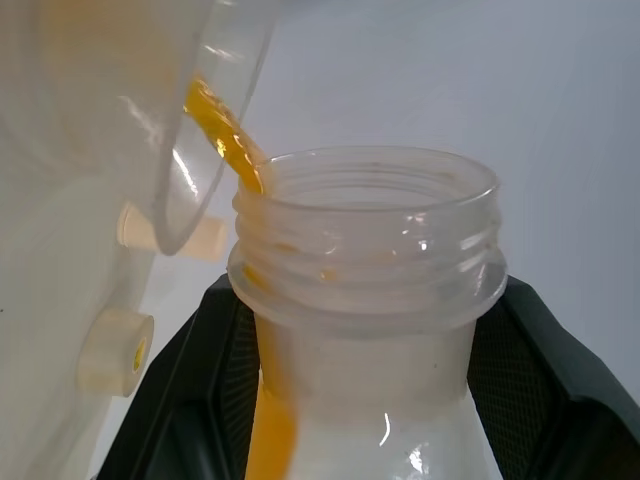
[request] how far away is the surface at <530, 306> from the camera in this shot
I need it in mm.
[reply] Approx. 72 millimeters
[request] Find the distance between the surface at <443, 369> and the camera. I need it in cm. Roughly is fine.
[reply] Approx. 8 centimeters
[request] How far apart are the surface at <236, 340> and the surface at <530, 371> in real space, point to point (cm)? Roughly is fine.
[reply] Approx. 5 centimeters
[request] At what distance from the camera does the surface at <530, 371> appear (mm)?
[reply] Approx. 65 millimeters
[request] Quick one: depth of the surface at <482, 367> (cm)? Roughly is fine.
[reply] Approx. 8 centimeters
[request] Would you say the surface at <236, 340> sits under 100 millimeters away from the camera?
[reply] Yes
